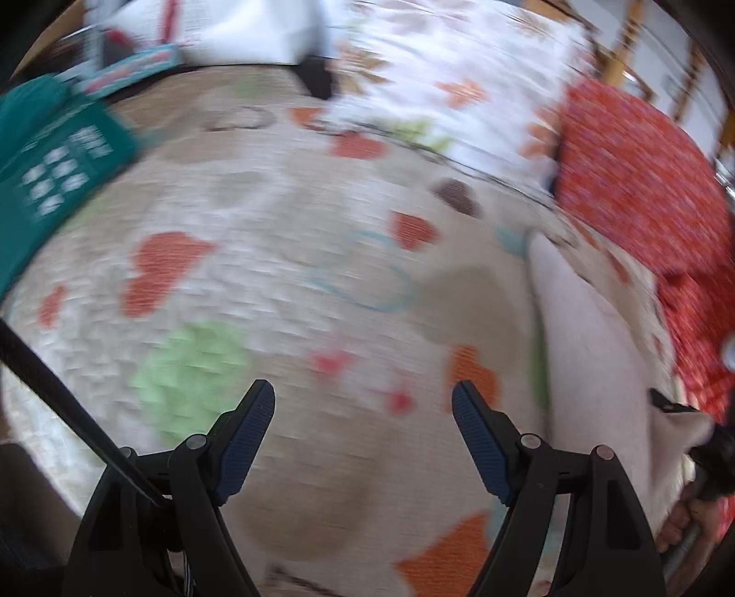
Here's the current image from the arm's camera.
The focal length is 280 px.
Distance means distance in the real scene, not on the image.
line length pixel 234,416 to pixel 141,394 ... 0.12m
depth to pixel 141,394 ... 0.14m
pixel 274,417 depth ... 0.16m
camera-to-pixel 344,295 distance ... 0.23m
camera depth of pixel 409,442 ... 0.17m
range pixel 409,327 to pixel 344,295 ... 0.06m
measured distance pixel 409,442 to pixel 581,330 ... 0.19m
